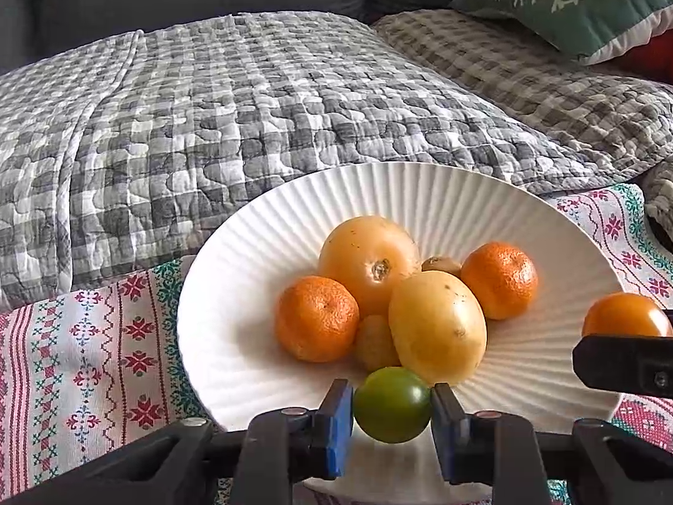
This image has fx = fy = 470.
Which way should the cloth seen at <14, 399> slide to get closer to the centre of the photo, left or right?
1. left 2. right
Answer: 2
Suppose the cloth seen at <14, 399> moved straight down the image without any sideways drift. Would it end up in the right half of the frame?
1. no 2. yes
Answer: 1
